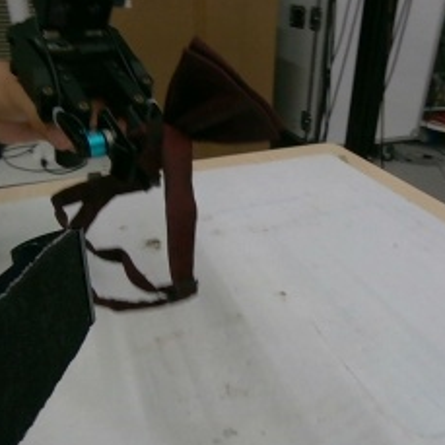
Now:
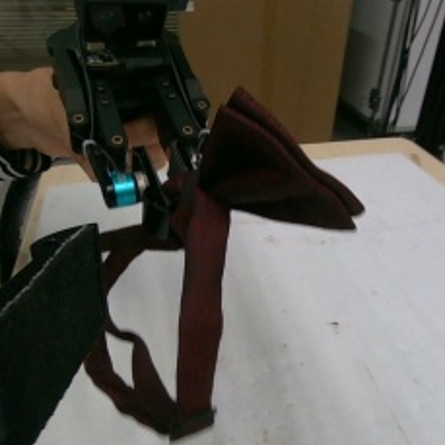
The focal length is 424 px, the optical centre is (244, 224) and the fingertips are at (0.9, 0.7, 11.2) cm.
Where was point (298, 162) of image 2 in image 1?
[241, 87]
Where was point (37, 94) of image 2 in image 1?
out of view
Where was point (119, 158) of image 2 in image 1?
[86, 121]
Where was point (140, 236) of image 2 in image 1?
[110, 183]
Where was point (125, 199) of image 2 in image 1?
[97, 150]
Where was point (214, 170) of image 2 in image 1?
[177, 105]
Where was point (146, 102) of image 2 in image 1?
[98, 82]
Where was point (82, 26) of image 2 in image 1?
[41, 17]
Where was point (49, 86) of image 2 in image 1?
[6, 74]
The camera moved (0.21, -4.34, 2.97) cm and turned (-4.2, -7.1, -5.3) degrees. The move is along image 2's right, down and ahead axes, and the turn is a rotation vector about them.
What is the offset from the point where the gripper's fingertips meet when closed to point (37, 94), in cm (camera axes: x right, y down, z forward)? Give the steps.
Match in image 1: out of view, so can't triangulate
Estimated depth ≈ 25.2 cm
Right of the camera = (x − centre x) × depth / focal length = (37 − 244) × 25.2 / 424 = -12.3 cm
Down from the camera = (y − centre y) × depth / focal length = (94 − 224) × 25.2 / 424 = -7.7 cm
Offset = (right, down, depth) − fingertips = (-12.3, -7.7, 25.2) − (0.9, 0.7, 11.2) = (-13.2, -8.4, 14.0) cm
Would the fingertips close on that exact spot? no
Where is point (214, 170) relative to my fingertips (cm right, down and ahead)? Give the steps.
Match in image 1: (177, 105)
Lens distortion: small
With the camera's turn undone = (177, 105) rotated by (4.2, 7.1, 5.3) degrees = (242, 69)
Parallax in y = 69 − 170 = -101 px
Pixels from centre = 69 − 224 = -155 px
Depth = (focal length × move down − pixels from centre × move ahead) / parallax = (424 × (-4.34) − (-155) × 2.97) / (-101) = (-1840.16 − (-460.35)) / (-101) = -1379.81 / (-101) = 13.7 cm
Right of the camera = (x − centre x) × depth / focal length = (214 − 244) × 13.7 / 424 = -1.0 cm
Down from the camera = (y − centre y) × depth / focal length = (170 − 224) × 13.7 / 424 = -1.7 cm
Offset = (right, down, depth) − fingertips = (-1.0, -1.7, 13.7) − (0.9, 0.7, 11.2) = (-1.9, -2.4, 2.5) cm
Would the fingertips close on that exact spot? no
